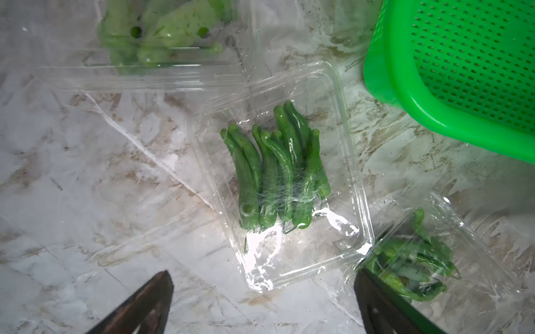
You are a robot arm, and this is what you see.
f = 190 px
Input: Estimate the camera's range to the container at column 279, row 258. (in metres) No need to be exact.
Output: Approximately 0.24 metres.
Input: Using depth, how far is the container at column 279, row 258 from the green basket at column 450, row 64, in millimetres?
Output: Roughly 290 millimetres.
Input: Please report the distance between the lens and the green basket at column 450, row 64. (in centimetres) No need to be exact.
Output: It's 21 centimetres away.
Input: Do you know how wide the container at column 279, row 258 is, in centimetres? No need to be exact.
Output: Best guess: 18 centimetres.
